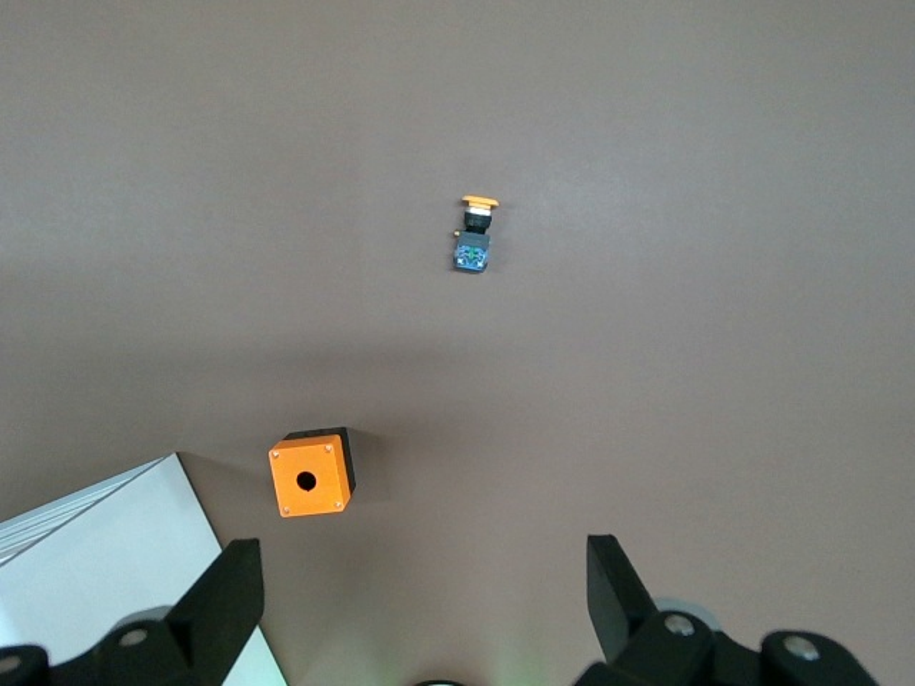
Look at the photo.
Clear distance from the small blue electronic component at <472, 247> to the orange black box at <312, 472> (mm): 220 millimetres
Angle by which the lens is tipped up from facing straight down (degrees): 9 deg
